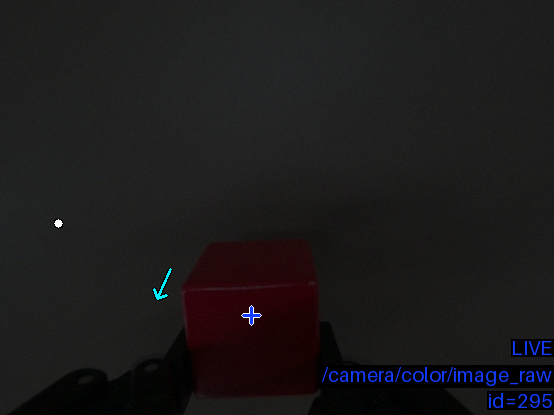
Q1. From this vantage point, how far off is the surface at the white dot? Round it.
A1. 20 cm.

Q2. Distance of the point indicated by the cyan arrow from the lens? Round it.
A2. 21 cm.

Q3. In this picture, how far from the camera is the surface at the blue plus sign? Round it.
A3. 12 cm.

